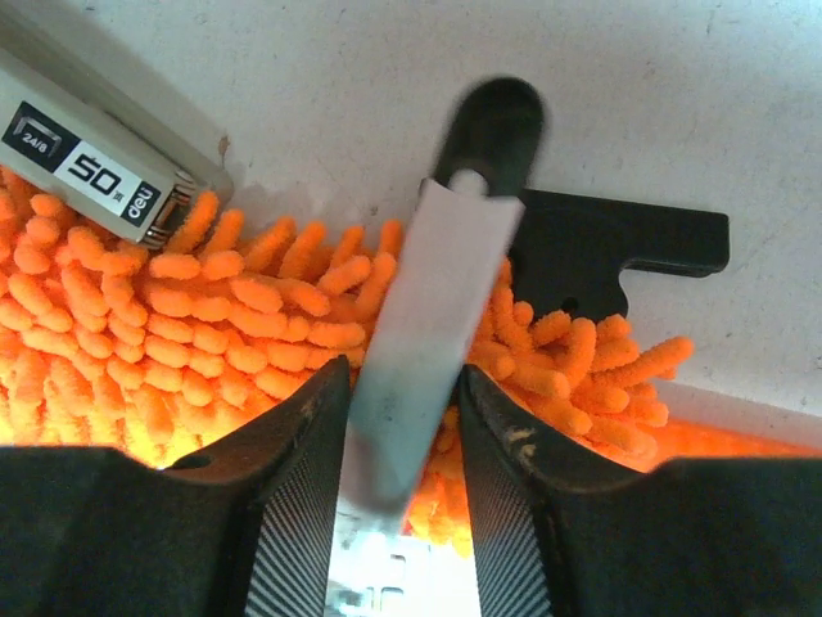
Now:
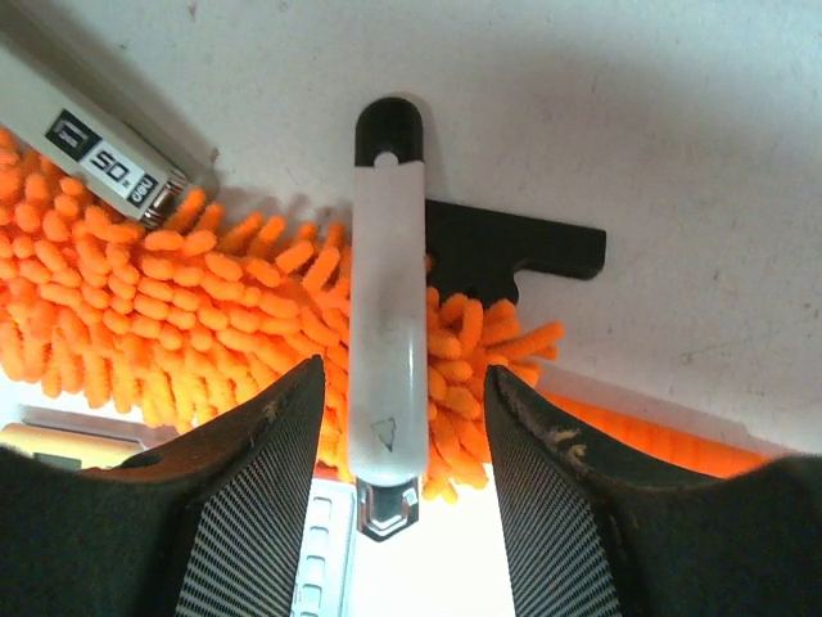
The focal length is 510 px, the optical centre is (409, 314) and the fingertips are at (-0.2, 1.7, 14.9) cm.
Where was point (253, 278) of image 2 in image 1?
[296, 307]
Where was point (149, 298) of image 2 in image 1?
[163, 340]
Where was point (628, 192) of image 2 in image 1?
[752, 162]
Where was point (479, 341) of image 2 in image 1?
[589, 370]
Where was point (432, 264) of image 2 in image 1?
[516, 269]
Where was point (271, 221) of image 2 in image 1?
[307, 228]
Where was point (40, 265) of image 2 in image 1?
[18, 307]
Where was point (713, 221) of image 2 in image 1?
out of view
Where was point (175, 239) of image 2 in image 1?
[190, 266]
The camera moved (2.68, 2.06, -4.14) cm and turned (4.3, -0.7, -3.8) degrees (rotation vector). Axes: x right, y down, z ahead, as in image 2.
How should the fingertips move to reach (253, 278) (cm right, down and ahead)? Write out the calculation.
Same point in image 1: (296, 307)
Lens distortion: small
Corrected for the turn = (296, 307) rotated by (-4.3, 0.7, 3.8) degrees = (302, 338)
Shift in y = 338 - 278 = 60 px
Pixels from centre = 338 - 314 = 24 px
Depth = (focal length * move down - pixels from centre * move ahead) / shift = (510 * 2.06 - 24 * (-4.14)) / 60 = (1050.6 - (-99.36)) / 60 = 1149.96 / 60 = 19.2 cm
Right of the camera = (x - centre x) * depth / focal length = (253 - 409) * 19.2 / 510 = -5.9 cm
Down from the camera = (y - centre y) * depth / focal length = (278 - 314) * 19.2 / 510 = -1.4 cm
From the fingertips = (right, down, depth) - fingertips = (-5.9, -1.4, 19.2) - (-0.2, 1.7, 14.9) = (-5.7, -3.1, 4.3) cm
Between the fingers? no
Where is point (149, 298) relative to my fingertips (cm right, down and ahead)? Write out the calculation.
Same point in image 1: (163, 340)
Lens distortion: small
Corrected for the turn = (163, 340) rotated by (-4.3, 0.7, 3.8) degrees = (167, 362)
Shift in y = 362 - 298 = 64 px
Pixels from centre = 362 - 314 = 48 px
Depth = (focal length * move down - pixels from centre * move ahead) / shift = (510 * 2.06 - 48 * (-4.14)) / 64 = (1050.6 - (-198.72)) / 64 = 1249.32 / 64 = 19.5 cm
Right of the camera = (x - centre x) * depth / focal length = (149 - 409) * 19.5 / 510 = -9.9 cm
Down from the camera = (y - centre y) * depth / focal length = (298 - 314) * 19.5 / 510 = -0.6 cm
From the fingertips = (right, down, depth) - fingertips = (-9.9, -0.6, 19.5) - (-0.2, 1.7, 14.9) = (-9.7, -2.3, 4.6) cm
Between the fingers? no
